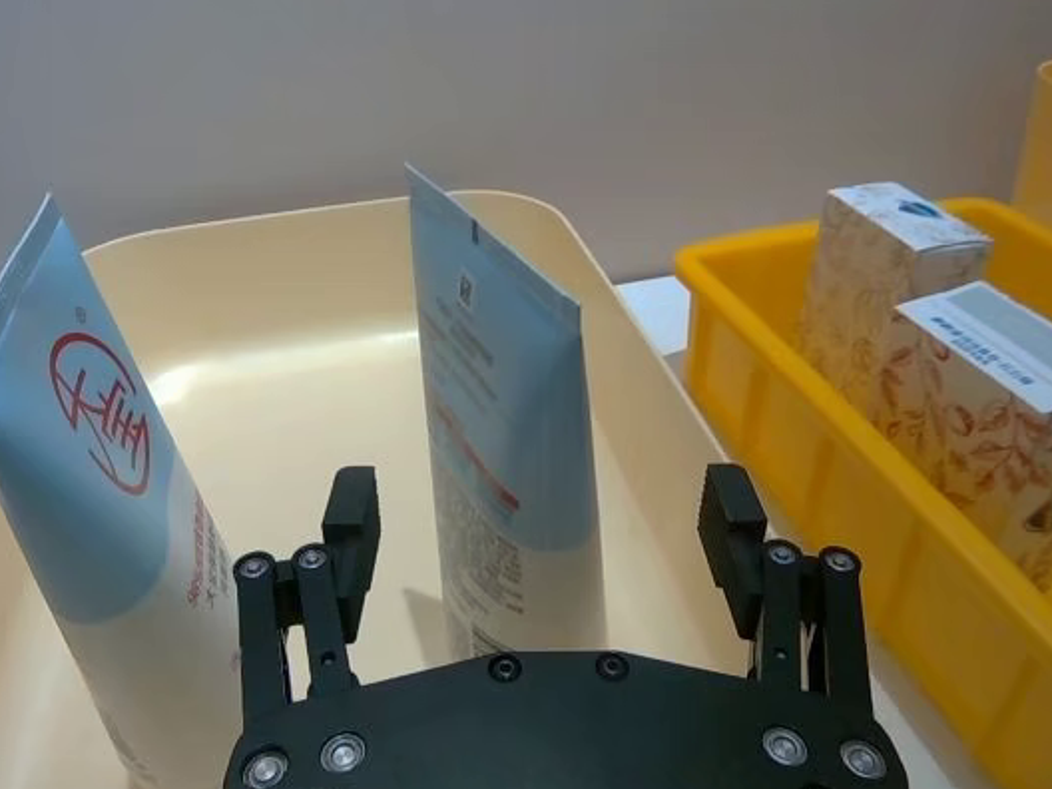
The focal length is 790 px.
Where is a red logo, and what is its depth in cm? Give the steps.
Position in the image: (92, 385)
Opposite edges: (68, 336), (145, 489)
Apparent size = √((145 − 68)² + (489 − 336)²) = 171 px
True size ≈ 3.7 cm
Distance from the camera = focal length × true size ÷ apparent size = 790 × 3.7 ÷ 171 = 17.1 cm
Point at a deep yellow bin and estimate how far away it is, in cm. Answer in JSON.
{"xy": [1041, 678], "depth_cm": 20.3}
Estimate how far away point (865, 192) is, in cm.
33.0
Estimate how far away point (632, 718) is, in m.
0.11
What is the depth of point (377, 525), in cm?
17.3
